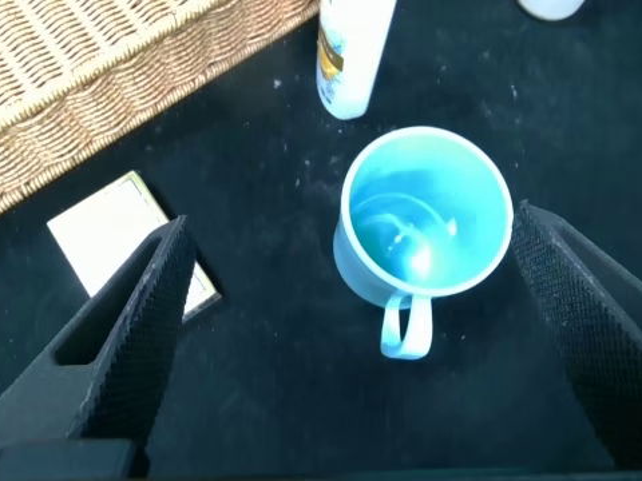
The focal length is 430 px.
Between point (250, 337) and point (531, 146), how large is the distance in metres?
0.23

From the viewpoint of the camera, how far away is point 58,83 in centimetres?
22.9

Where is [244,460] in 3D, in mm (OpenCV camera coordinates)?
(-44, 125, 244)

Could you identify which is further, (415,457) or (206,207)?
(206,207)

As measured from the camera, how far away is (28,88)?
227mm

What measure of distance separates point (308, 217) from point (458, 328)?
4.65 inches

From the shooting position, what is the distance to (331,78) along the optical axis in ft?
0.90

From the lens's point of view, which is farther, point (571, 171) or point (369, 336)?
point (571, 171)

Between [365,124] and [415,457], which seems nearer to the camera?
[415,457]

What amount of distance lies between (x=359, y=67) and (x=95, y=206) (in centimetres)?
18.1

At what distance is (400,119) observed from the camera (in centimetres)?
30.8

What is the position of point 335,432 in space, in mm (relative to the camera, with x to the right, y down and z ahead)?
(8, 111, 250)

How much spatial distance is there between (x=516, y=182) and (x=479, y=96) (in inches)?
2.73

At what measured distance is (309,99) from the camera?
1.017ft

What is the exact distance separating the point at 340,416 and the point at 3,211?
25.1cm

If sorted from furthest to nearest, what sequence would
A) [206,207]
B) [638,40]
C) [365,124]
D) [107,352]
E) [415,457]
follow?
[638,40] > [365,124] > [206,207] > [415,457] > [107,352]

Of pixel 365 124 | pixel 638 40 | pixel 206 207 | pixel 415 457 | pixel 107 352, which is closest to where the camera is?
pixel 107 352

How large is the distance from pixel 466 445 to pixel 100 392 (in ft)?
0.78

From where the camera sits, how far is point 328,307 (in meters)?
0.27

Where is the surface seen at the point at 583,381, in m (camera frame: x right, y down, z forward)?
(0.055, 0.030, 0.091)

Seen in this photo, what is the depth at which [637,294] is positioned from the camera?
8.5 cm

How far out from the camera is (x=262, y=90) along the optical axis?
1.019ft

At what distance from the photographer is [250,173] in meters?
0.29
